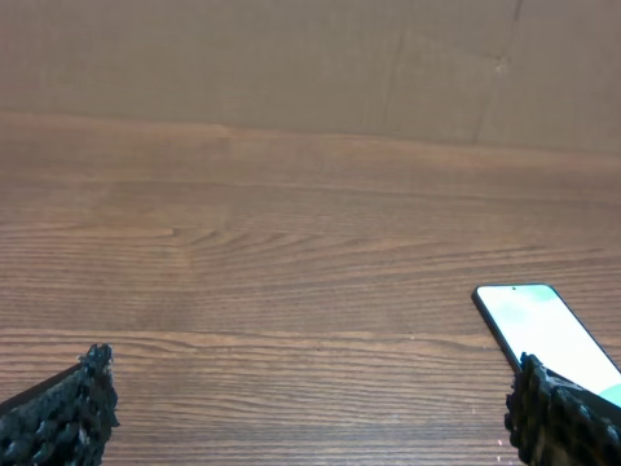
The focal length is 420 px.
Forward gap along the gripper's axis between gripper tips and the phone in centimeters? Answer in JSON. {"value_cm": 19.3}
To grab the phone, do I steer left or right? Answer in JSON. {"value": "right"}
